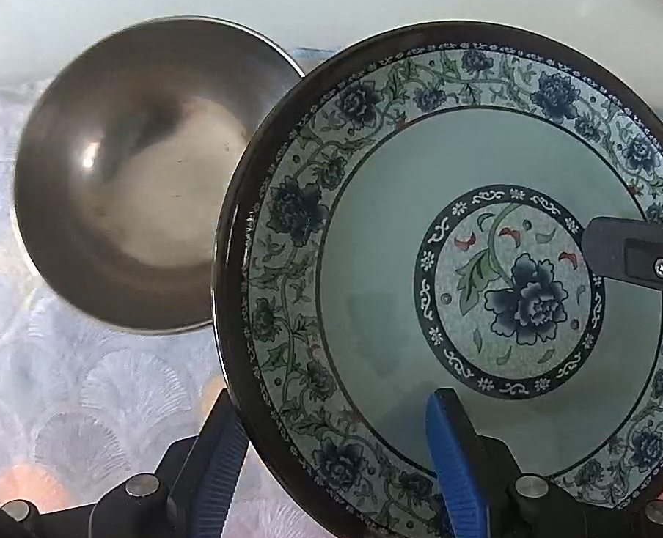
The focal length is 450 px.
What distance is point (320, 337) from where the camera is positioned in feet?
0.456

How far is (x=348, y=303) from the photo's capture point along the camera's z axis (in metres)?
0.142

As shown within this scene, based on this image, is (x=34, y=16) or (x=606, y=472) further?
(x=34, y=16)

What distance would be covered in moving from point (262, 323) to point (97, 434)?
124 mm

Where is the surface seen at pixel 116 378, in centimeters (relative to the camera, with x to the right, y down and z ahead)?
(-10.1, 5.1, 19.1)

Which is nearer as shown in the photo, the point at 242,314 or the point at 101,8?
the point at 242,314

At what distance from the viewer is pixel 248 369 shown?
12.6 centimetres

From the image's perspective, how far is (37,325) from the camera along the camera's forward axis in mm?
196

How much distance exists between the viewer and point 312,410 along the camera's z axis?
0.133 meters

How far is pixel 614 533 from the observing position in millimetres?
68

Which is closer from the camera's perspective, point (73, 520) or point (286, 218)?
point (73, 520)

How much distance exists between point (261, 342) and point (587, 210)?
125mm

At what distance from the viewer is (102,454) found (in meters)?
0.182

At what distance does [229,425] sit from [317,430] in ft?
0.099

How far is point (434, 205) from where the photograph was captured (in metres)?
0.146

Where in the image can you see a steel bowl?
(128,177)

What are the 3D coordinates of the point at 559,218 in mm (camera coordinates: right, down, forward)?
(82, -19, 148)

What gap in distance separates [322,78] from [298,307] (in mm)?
71

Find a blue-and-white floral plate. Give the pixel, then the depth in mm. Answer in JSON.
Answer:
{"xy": [458, 273], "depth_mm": 147}
